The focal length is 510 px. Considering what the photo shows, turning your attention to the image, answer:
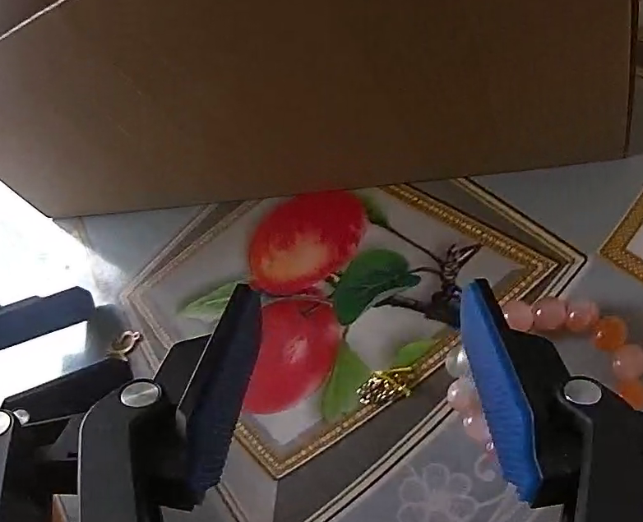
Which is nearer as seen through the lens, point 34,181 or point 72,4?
point 72,4

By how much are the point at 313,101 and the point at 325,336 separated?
7.2 centimetres

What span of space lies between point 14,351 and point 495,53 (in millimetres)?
252

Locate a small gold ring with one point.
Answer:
[127,341]

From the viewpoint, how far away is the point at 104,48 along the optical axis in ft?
0.406

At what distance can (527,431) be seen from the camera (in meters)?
0.071

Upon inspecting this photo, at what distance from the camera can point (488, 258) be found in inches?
5.70

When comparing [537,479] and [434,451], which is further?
[434,451]

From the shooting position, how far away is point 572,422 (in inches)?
2.82

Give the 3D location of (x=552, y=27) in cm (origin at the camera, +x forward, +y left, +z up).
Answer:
(9.6, -5.2, 5.1)

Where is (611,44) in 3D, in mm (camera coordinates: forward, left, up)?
(97, -69, 49)

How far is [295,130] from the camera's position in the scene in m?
0.149

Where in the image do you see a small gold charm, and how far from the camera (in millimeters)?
[388,386], 140 millimeters

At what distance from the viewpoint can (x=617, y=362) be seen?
0.109m

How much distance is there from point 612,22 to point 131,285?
198 mm

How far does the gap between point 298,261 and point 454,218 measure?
0.180ft

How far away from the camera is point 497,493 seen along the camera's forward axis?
4.53 inches

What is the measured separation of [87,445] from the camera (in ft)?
0.225

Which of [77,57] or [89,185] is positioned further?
[89,185]
